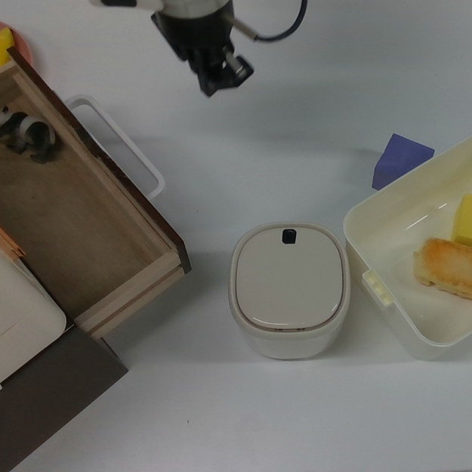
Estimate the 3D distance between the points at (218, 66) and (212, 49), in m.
0.07
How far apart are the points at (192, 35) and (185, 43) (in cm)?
1.6
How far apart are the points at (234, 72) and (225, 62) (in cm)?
1.4
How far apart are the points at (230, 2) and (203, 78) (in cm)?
12.9
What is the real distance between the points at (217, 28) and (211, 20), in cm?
1.7
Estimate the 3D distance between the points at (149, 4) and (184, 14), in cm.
3.1
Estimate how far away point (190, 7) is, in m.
0.58
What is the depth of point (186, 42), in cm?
63.9
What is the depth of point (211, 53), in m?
0.67
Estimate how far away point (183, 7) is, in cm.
58.1
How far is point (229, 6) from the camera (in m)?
0.63
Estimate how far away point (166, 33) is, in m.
0.64
